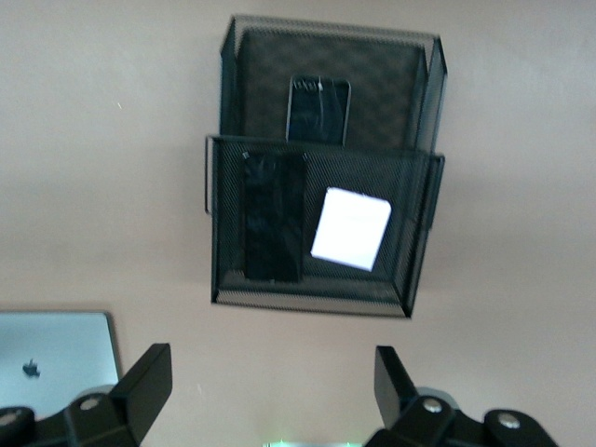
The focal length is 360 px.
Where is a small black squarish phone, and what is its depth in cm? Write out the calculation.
Location: (319, 100)
Edge pixels: (288, 107), (347, 112)
Apparent span = sqrt((347 - 288)**2 + (112 - 107)**2) = 59 px
Actual span ~ 7.2 cm
Depth = focal length * actual span / apparent span = 360 * 7.2 / 59 = 43.9 cm
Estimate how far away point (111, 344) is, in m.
0.625
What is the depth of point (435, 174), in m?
0.395
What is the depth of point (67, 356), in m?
0.634
